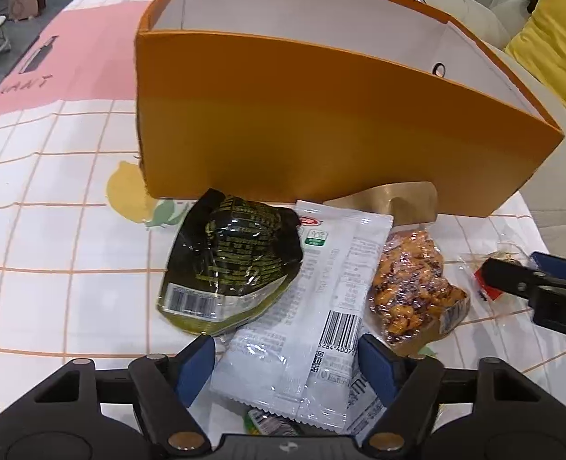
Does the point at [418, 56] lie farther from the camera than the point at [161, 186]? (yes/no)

yes

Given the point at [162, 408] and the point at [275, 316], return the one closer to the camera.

the point at [162, 408]

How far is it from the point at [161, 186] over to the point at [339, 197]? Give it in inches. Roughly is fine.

5 inches

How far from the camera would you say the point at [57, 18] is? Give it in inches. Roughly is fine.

14 inches

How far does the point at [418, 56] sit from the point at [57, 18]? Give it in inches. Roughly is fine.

20 inches

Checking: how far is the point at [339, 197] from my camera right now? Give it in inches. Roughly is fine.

9 inches

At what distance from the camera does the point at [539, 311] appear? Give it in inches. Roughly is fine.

6 inches

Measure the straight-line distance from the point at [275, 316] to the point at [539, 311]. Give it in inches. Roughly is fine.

6 inches

